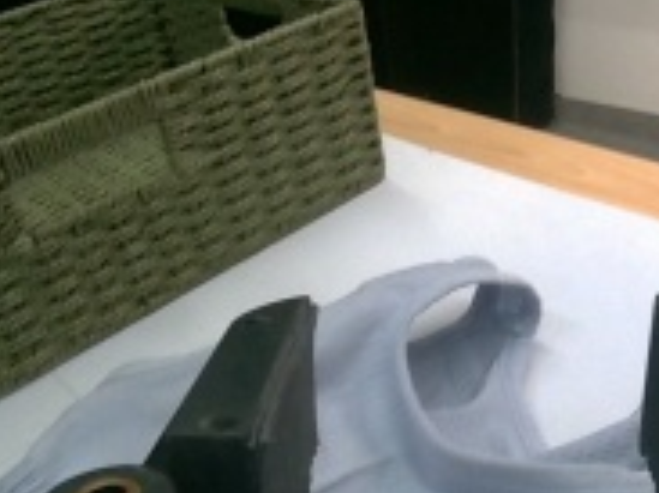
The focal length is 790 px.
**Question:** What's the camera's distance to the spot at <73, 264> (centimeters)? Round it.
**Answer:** 42 centimeters

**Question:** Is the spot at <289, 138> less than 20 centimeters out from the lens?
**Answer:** no

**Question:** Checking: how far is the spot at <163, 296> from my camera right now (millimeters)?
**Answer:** 453 millimeters

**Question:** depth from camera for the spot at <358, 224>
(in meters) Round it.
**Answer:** 0.50 meters

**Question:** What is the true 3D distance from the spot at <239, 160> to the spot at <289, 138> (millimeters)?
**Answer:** 37 millimeters

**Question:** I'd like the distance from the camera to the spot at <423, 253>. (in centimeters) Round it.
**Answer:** 46 centimeters

